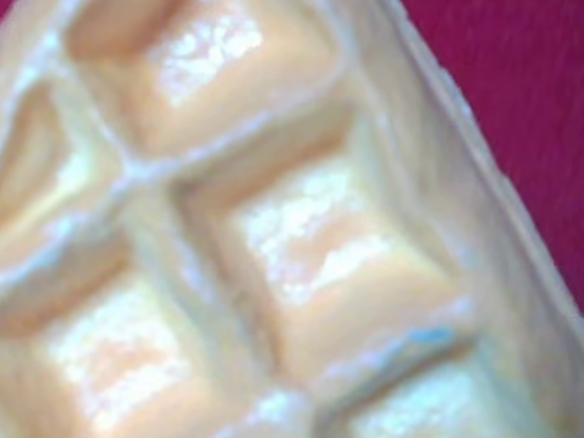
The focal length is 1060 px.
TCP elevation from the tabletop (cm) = 15.5
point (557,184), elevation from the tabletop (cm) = 0.0
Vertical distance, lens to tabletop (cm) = 27.2
